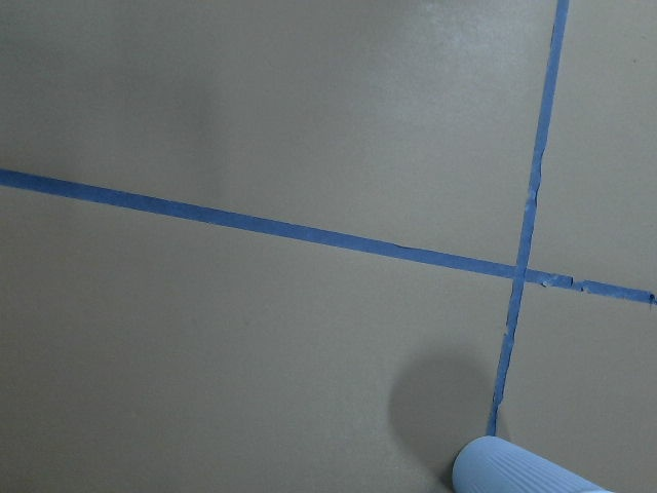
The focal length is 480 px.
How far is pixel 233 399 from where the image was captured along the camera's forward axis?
0.324 m

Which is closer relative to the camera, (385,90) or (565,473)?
(565,473)

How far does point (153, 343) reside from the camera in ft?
1.022

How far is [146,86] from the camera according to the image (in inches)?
12.03

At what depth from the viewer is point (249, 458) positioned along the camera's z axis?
0.327m

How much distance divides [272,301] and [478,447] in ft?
0.614

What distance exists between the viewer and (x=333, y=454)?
1.117 feet

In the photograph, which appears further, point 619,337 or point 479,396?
point 619,337

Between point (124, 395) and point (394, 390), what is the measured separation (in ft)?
0.607

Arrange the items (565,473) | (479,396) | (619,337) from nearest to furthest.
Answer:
(565,473) < (479,396) < (619,337)

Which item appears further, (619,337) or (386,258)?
(619,337)

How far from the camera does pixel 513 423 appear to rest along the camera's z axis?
37.2 centimetres

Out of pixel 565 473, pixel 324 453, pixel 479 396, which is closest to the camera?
pixel 565 473

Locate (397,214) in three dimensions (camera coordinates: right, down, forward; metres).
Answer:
(0.050, -0.025, 0.346)

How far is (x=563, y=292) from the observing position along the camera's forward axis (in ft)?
1.241

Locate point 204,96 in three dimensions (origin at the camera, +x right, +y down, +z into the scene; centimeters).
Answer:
(-8.2, -10.1, 31.4)

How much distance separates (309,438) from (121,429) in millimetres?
125

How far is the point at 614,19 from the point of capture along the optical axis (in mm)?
382

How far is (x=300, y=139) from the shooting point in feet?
1.077

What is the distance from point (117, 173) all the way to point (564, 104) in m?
0.333

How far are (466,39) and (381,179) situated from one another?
0.406 feet

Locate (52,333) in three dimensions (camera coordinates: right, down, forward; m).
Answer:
(-0.173, 0.053, 0.298)

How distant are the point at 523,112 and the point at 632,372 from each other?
234 millimetres
